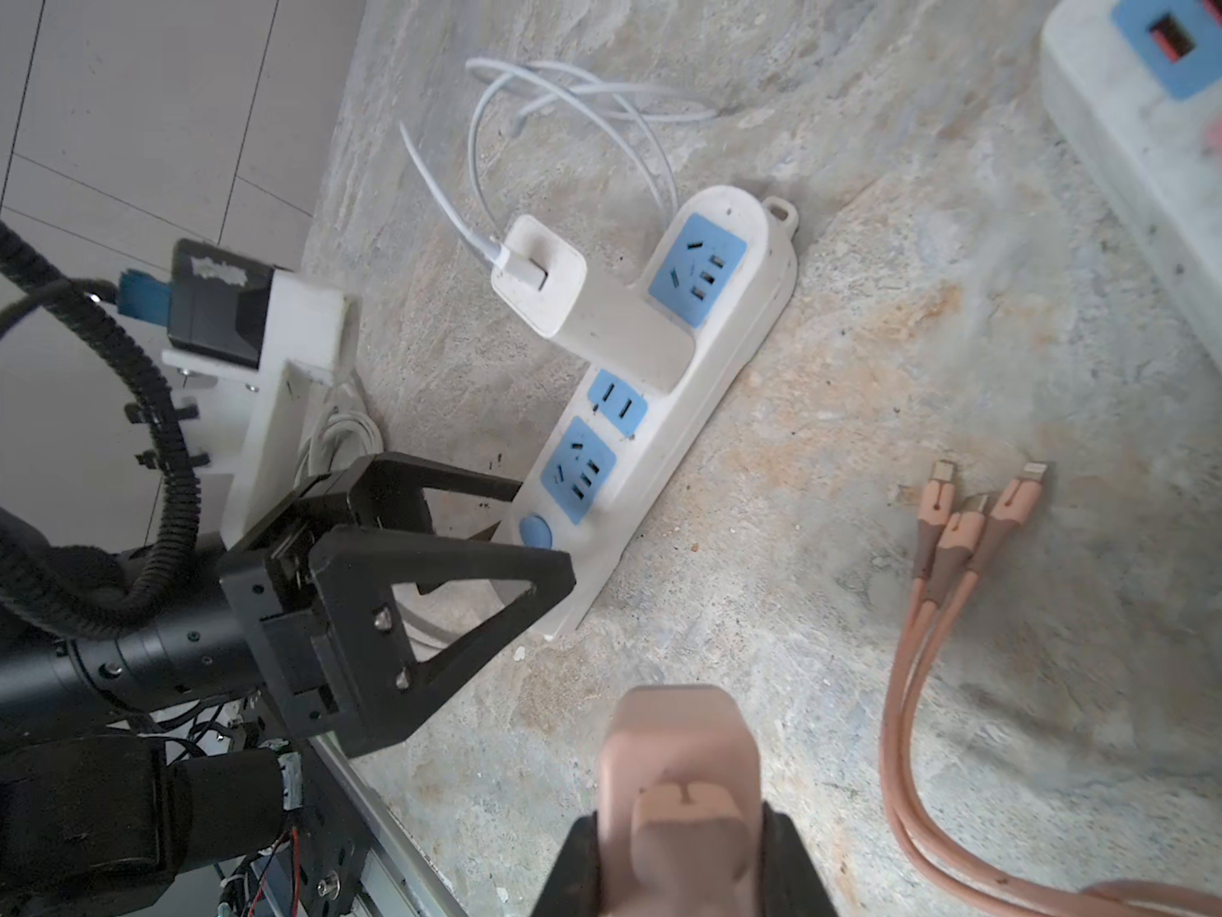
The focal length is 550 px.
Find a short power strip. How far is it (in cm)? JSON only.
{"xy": [718, 279], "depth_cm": 21.3}
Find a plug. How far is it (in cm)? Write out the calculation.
Location: (576, 306)
Opposite edges: (564, 347), (612, 279)
Size in the image = sqrt((612 - 564)^2 + (347 - 279)^2) = 83 px
True size ≈ 2.6 cm
Distance from the camera = focal length * true size / size in the image = 550 * 2.6 / 83 = 17.2 cm
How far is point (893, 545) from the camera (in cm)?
19.3
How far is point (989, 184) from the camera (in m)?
0.19
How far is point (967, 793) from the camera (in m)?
0.17
